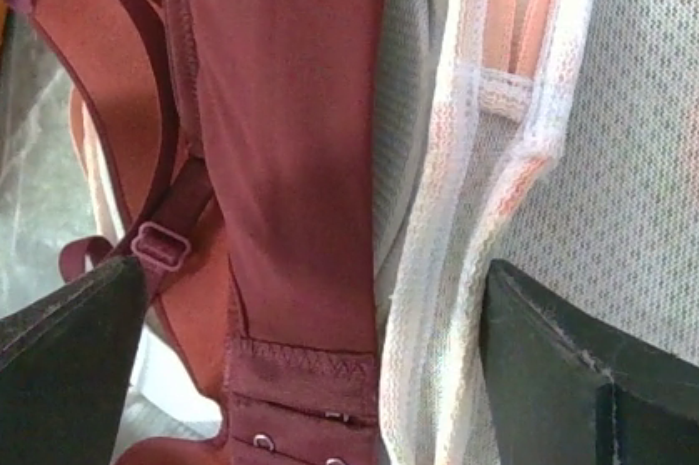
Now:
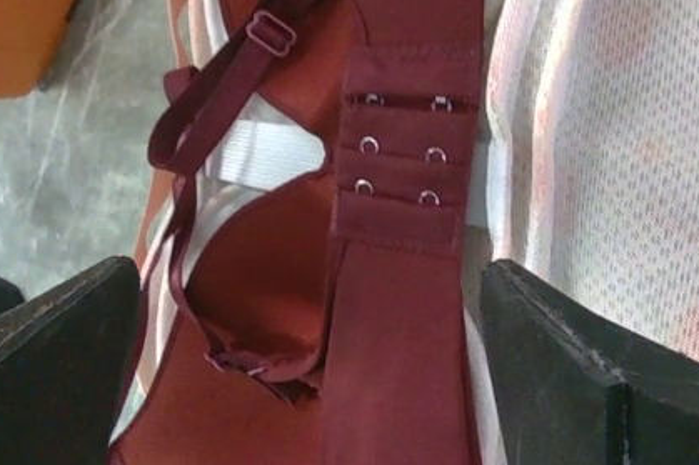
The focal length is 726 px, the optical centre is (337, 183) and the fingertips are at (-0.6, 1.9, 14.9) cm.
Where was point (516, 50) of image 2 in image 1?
[409, 379]
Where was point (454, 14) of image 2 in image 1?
[340, 325]
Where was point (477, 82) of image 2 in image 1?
[372, 404]
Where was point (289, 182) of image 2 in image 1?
[185, 442]
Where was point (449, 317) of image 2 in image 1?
out of view
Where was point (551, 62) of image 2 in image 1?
[449, 389]
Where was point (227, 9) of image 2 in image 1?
[120, 191]
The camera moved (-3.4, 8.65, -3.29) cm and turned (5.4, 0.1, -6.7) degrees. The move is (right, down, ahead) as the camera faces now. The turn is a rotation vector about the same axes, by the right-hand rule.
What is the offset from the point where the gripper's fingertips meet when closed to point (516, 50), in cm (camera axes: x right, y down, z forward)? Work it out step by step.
Same point in image 1: (409, 379)
Lens distortion: small
Corrected for the turn = (409, 379) rotated by (-5.4, -0.1, 6.7) degrees = (382, 462)
Shift in y = 462 - 50 = 412 px
Pixels from centre = 462 - 183 = 279 px
Depth = (focal length * move down - pixels from centre * move ahead) / shift = (726 * 8.65 - 279 * (-3.29)) / 412 = (6279.9 - (-917.91)) / 412 = 7197.81 / 412 = 17.5 cm
Right of the camera = (x - centre x) * depth / focal length = (516 - 337) * 17.5 / 726 = 4.3 cm
Down from the camera = (y - centre y) * depth / focal length = (50 - 183) * 17.5 / 726 = -3.2 cm
From the fingertips = (right, down, depth) - fingertips = (4.3, -3.2, 17.5) - (-0.6, 1.9, 14.9) = (4.9, -5.1, 2.6) cm
Would closing now pinch that exact spot? no
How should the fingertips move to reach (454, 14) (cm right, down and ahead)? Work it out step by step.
Same point in image 1: (340, 325)
Lens distortion: small
Corrected for the turn = (340, 325) rotated by (-5.4, -0.1, 6.7) degrees = (318, 397)
Shift in y = 397 - 14 = 383 px
Pixels from centre = 397 - 183 = 214 px
Depth = (focal length * move down - pixels from centre * move ahead) / shift = (726 * 8.65 - 214 * (-3.29)) / 383 = (6279.9 - (-704.06)) / 383 = 6983.96 / 383 = 18.2 cm
Right of the camera = (x - centre x) * depth / focal length = (454 - 337) * 18.2 / 726 = 2.9 cm
Down from the camera = (y - centre y) * depth / focal length = (14 - 183) * 18.2 / 726 = -4.2 cm
From the fingertips = (right, down, depth) - fingertips = (2.9, -4.2, 18.2) - (-0.6, 1.9, 14.9) = (3.5, -6.1, 3.3) cm
Would closing now pinch that exact spot? no
